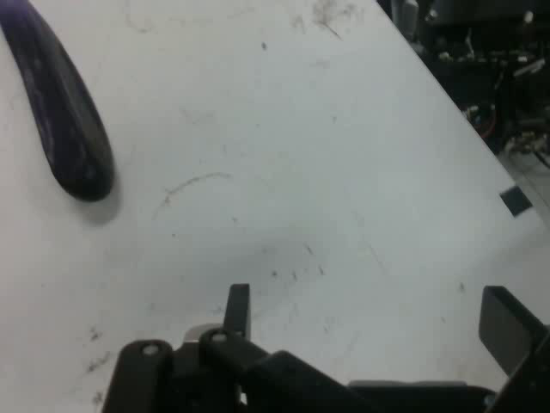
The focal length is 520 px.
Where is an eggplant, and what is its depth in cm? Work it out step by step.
Position in the image: (64, 129)
Edges: (31, 107), (85, 86)
Size in the image = sqrt((85 - 31)^2 + (107 - 86)^2) = 58 px
Real size ≈ 4.2 cm
Distance = focal length * real size / size in the image = 520 * 4.2 / 58 = 37.7 cm
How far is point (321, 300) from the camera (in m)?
0.369
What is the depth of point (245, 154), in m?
0.385
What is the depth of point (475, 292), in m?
0.358
